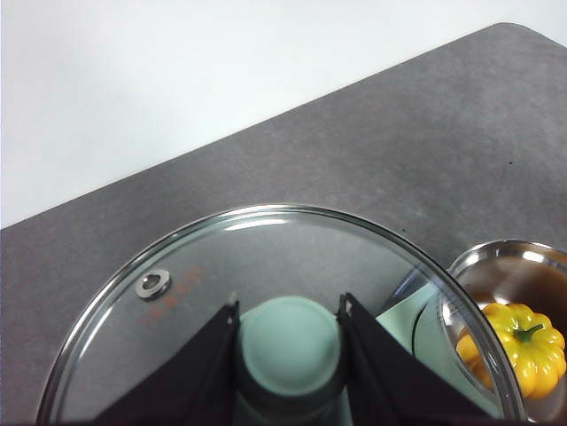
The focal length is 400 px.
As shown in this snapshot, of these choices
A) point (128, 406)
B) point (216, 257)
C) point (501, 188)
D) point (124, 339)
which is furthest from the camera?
point (501, 188)

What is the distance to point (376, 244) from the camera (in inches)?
6.87

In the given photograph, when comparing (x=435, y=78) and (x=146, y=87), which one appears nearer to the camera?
(x=146, y=87)

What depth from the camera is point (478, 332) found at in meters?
0.156

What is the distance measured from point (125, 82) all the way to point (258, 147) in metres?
0.215

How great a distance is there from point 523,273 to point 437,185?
23.0 centimetres

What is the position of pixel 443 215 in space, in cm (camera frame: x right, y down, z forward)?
(21.0, 0.3, 55.4)

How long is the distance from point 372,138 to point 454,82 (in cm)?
22.5

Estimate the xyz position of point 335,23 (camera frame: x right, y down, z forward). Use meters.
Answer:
(0.069, -0.290, 0.619)

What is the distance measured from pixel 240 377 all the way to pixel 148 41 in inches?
18.59

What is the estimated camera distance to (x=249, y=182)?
1.935 feet

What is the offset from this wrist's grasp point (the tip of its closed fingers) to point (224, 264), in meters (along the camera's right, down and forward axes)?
(-0.029, -0.008, 0.046)

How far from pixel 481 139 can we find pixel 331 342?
639 millimetres

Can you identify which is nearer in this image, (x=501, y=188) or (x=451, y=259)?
(x=451, y=259)

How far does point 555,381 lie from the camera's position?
0.324 metres

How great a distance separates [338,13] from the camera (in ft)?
1.996

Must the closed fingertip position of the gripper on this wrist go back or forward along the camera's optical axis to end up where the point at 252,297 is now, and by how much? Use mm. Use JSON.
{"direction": "forward", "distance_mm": 41}

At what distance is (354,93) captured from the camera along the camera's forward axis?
2.356 ft

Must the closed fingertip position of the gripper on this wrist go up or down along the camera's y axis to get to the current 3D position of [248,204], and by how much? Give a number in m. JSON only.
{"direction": "up", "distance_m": 0.042}

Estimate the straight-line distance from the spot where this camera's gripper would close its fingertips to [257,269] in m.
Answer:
0.050

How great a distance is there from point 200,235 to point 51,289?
1.326ft

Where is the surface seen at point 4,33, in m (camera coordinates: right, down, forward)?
(-0.276, -0.174, 0.387)

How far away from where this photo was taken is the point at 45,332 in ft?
1.478

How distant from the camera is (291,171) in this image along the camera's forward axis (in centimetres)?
60.3

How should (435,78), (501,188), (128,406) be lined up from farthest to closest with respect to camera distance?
(435,78) > (501,188) > (128,406)

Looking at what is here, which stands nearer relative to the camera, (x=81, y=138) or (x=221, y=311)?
(x=221, y=311)

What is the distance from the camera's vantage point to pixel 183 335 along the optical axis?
152 millimetres
